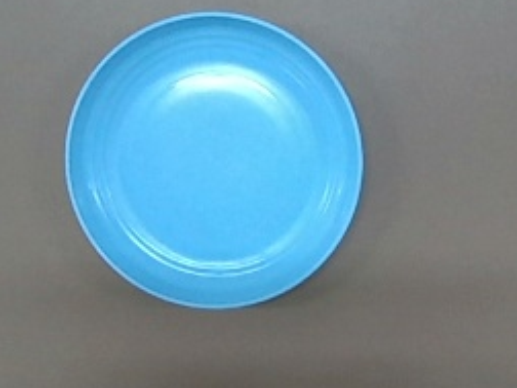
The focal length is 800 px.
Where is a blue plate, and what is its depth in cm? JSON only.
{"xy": [216, 150], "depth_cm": 54.5}
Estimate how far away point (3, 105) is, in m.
0.548
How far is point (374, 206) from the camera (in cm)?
55.6
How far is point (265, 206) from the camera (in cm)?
54.9
